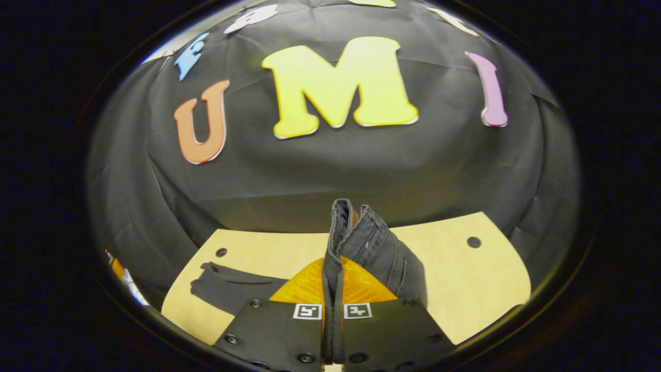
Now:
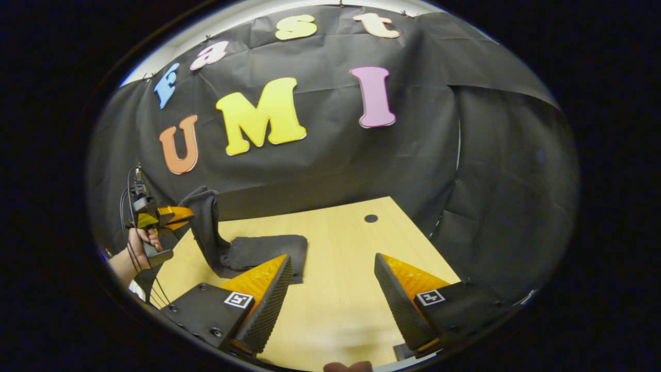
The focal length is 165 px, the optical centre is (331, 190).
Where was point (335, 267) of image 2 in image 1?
hidden
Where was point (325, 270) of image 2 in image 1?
hidden
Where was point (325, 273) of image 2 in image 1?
hidden
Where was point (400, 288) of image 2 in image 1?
on the gripper
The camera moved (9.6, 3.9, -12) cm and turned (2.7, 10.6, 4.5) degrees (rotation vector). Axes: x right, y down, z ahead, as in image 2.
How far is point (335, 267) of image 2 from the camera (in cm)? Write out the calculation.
Same point in image 1: hidden, so can't triangulate
Depth by eye ≈ 40.9 cm
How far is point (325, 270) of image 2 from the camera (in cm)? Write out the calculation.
Same point in image 1: hidden, so can't triangulate
Depth by eye ≈ 40.1 cm
